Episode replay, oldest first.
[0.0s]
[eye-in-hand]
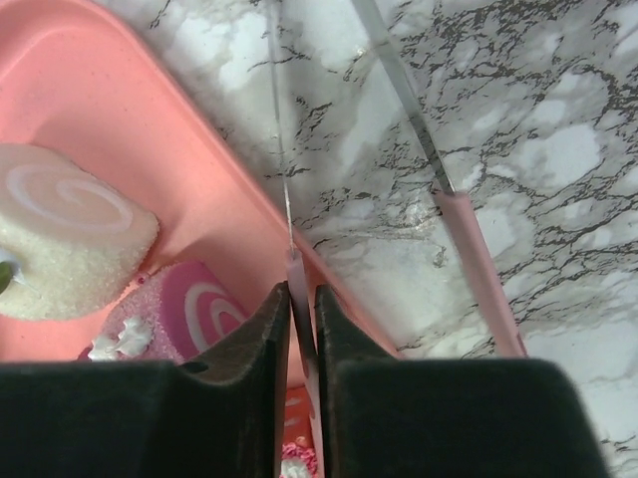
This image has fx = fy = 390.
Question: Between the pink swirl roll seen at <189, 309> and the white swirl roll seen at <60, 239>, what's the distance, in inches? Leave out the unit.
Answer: 1.8

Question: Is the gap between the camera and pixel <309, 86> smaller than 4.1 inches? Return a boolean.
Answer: false

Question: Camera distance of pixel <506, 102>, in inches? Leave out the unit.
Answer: 5.4

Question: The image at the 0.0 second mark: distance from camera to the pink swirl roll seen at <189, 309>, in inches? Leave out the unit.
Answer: 5.3

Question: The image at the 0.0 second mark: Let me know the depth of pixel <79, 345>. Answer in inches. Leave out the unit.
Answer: 6.9

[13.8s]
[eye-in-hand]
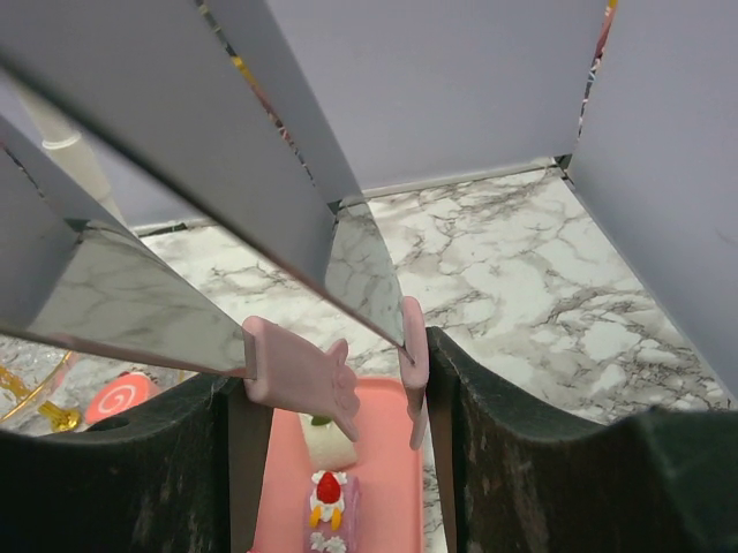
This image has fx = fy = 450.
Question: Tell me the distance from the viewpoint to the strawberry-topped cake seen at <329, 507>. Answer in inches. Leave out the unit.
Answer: 12.1

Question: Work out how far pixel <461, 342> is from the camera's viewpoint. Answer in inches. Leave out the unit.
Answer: 17.6

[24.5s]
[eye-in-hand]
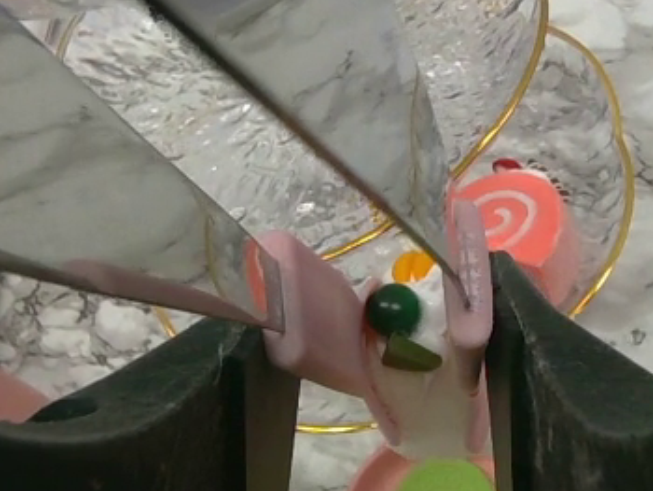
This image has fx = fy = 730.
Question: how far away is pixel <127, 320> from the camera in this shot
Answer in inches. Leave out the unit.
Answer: 16.4

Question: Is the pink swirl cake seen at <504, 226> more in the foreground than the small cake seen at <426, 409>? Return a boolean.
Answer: false

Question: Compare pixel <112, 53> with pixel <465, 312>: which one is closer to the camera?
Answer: pixel <465, 312>

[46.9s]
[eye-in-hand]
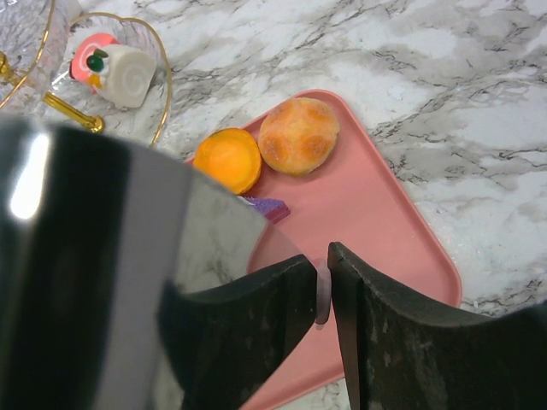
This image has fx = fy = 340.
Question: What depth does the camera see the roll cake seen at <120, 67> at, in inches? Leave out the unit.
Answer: 12.8

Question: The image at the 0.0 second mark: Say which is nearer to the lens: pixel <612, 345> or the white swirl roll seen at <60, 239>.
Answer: white swirl roll seen at <60, 239>

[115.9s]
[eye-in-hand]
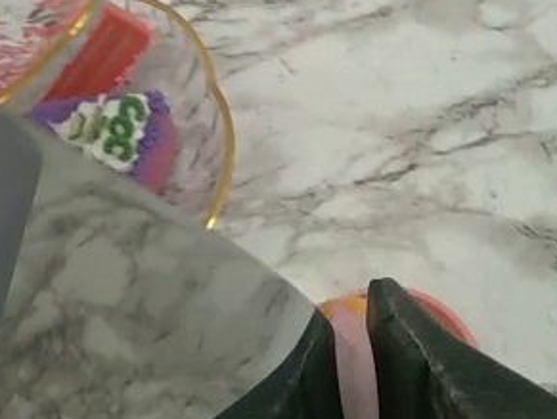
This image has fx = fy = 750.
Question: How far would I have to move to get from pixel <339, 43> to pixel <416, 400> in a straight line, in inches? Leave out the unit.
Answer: 12.6

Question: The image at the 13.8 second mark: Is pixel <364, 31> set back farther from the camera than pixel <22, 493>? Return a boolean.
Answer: true

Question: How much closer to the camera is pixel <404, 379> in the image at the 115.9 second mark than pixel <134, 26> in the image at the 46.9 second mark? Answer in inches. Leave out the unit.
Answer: 11.7

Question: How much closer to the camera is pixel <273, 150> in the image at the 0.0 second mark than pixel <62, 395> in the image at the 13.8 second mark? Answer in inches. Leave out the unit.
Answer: 11.3

